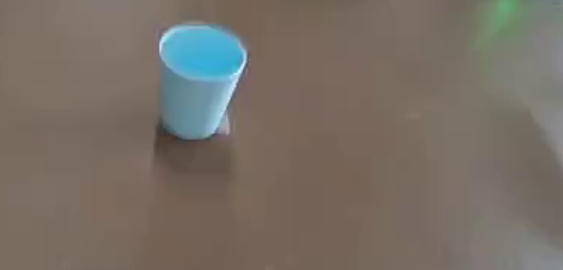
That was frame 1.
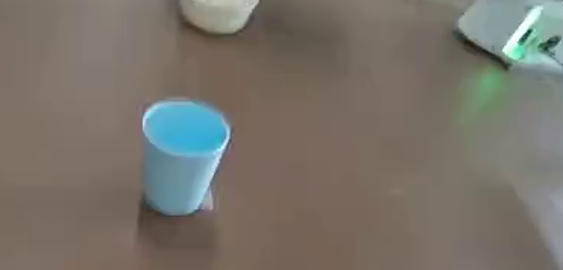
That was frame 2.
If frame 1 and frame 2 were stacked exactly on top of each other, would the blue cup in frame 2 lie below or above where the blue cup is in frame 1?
below
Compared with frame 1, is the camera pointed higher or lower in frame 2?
higher
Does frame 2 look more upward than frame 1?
yes
